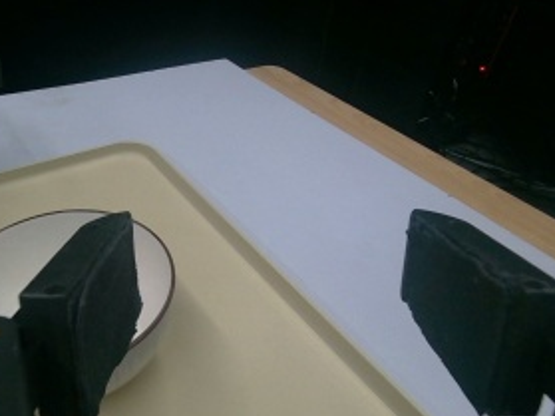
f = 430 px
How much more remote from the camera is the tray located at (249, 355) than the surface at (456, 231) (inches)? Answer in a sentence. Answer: How much farther the tray located at (249, 355) is than the surface at (456, 231) from the camera: 7.1 in.
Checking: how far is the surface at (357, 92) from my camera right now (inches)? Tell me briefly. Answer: The depth of the surface at (357, 92) is 65.9 in.
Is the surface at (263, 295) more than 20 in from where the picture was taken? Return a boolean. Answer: false
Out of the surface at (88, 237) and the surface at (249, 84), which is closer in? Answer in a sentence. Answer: Of the two, the surface at (88, 237) and the surface at (249, 84), the one nearest the camera is the surface at (88, 237).
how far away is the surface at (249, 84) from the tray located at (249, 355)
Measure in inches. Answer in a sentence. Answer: The real-world distance between the tray located at (249, 355) and the surface at (249, 84) is approximately 16.8 in.
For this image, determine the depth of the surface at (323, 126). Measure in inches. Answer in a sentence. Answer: From the look of it, the surface at (323, 126) is 20.9 in from the camera.
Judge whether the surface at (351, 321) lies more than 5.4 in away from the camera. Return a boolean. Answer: true
